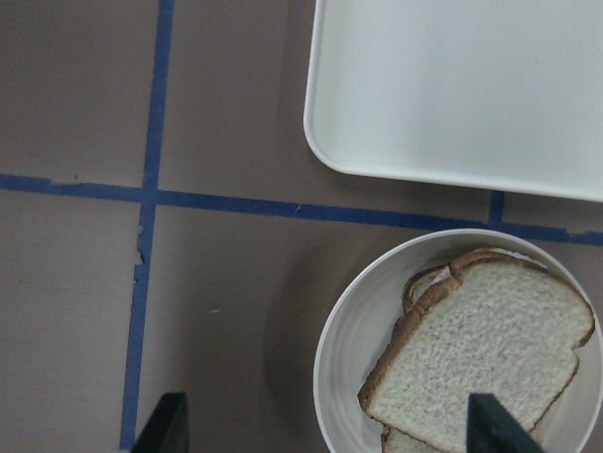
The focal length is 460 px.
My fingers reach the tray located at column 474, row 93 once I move 4.1 inches to the right, 5.3 inches up and 5.6 inches forward.
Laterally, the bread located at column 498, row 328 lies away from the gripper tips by 4.2 inches to the right.
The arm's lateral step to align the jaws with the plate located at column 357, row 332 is 1.2 inches to the right.
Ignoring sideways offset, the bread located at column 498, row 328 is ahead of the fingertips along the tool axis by 3.8 inches.
